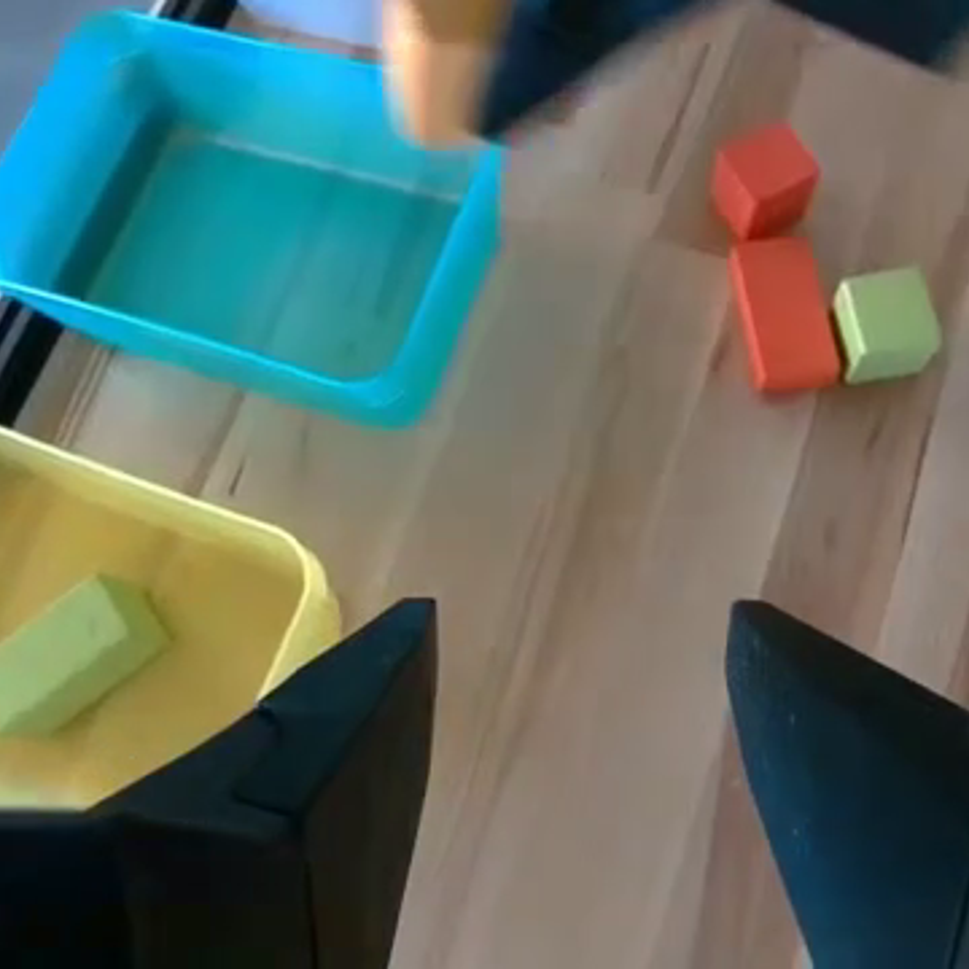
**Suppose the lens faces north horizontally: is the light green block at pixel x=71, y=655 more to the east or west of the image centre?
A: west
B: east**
A: west

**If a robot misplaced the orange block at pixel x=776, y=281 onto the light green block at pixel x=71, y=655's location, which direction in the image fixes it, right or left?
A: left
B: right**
B: right

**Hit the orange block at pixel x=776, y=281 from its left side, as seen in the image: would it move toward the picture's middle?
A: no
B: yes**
A: no

